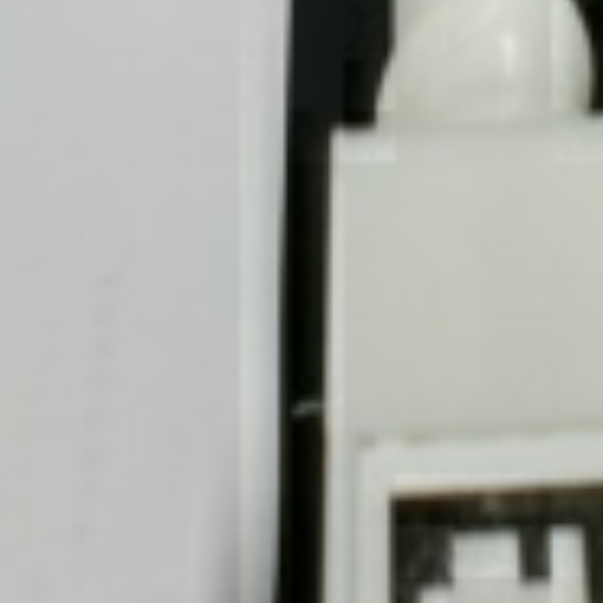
In camera coordinates, pixel (184,256) has a depth of 137 mm.
Measured from the camera, the closer of pixel (534,366) and pixel (158,158) is pixel (534,366).
A straight line from pixel (470,528) to pixel (158,158) would be 83 mm long.
The z-distance from the camera to pixel (74,42) is 157 mm.
